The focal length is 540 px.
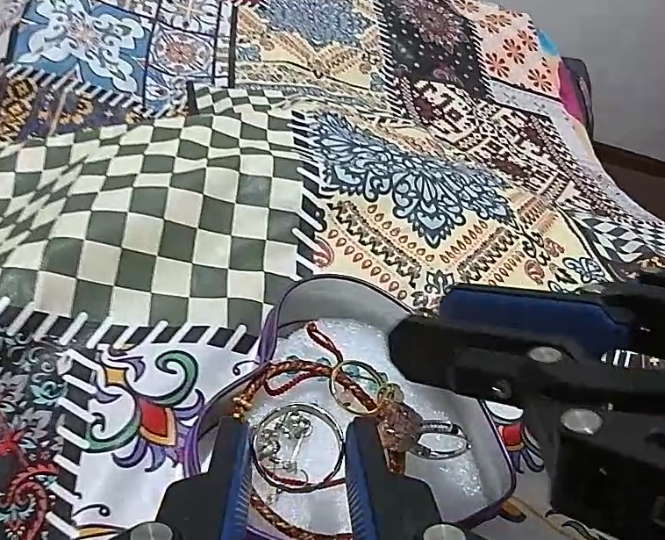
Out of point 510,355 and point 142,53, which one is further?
point 142,53

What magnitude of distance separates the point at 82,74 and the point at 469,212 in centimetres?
31.9

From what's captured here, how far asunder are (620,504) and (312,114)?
0.27 meters

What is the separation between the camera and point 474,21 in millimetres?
683

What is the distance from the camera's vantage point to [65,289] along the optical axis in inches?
6.99

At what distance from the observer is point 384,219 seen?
248 millimetres

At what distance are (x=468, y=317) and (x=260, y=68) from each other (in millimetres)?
413

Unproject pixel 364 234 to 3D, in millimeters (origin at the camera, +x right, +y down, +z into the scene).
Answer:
(14, -16, 241)

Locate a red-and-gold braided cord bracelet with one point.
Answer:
(292, 528)

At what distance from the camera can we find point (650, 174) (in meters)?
1.96

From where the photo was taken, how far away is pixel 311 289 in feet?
0.61

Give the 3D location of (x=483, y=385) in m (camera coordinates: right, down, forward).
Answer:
(0.036, 0.027, 0.122)

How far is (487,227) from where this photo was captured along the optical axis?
26.0 cm

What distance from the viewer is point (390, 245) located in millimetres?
239

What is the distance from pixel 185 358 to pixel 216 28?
17.32 inches

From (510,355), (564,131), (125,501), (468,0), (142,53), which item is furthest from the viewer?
(468,0)

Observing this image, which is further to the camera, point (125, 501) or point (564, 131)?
point (564, 131)

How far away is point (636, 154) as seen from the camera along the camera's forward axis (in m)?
1.90
